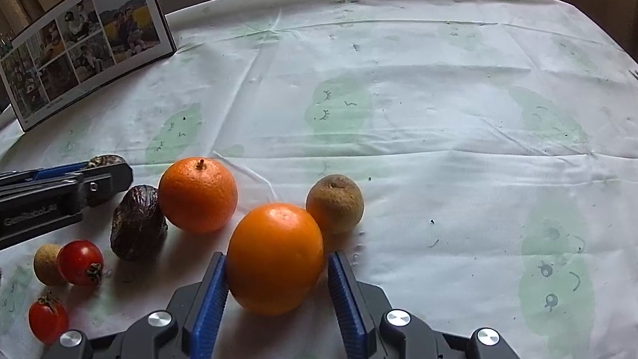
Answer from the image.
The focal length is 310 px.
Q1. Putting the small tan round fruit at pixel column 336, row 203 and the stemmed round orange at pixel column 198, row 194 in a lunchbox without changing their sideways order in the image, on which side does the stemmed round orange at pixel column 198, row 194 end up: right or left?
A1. left

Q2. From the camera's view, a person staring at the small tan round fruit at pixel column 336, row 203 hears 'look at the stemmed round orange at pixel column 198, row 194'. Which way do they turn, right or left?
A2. left

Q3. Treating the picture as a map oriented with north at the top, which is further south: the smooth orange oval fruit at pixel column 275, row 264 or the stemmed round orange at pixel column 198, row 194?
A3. the smooth orange oval fruit

